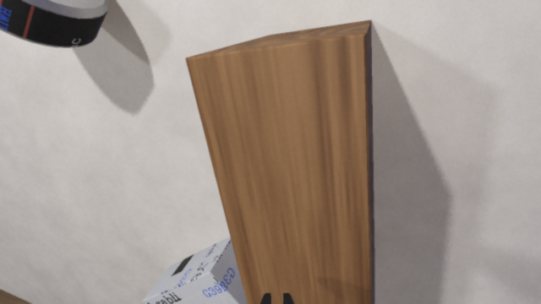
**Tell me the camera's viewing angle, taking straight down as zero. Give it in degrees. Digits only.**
31

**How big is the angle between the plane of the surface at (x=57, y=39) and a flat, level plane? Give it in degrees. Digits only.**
67

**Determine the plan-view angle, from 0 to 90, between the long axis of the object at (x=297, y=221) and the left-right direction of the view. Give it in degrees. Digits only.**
81

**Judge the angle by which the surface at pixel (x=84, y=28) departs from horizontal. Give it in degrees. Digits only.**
89

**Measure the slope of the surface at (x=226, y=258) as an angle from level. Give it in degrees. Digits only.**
90

